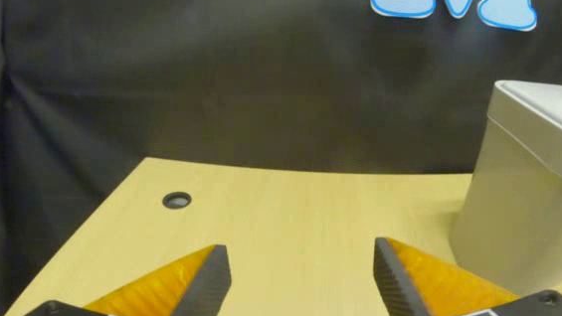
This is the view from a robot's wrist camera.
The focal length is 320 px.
(1) Quick one: how much further out is point (x=221, y=215) than point (x=350, y=268), in millimeters? Format: JSON
Solution: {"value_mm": 111}
(2) closer one? point (x=447, y=200) / point (x=83, y=183)
Format: JSON
Solution: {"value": "point (x=447, y=200)"}
(3) I need to know which is nearer the camera, point (x=105, y=269) or point (x=537, y=163). Format: JSON
Solution: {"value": "point (x=537, y=163)"}
(4) What's the distance to point (x=371, y=57) from the camera position, in millimeters? Format: JSON
Solution: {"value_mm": 526}
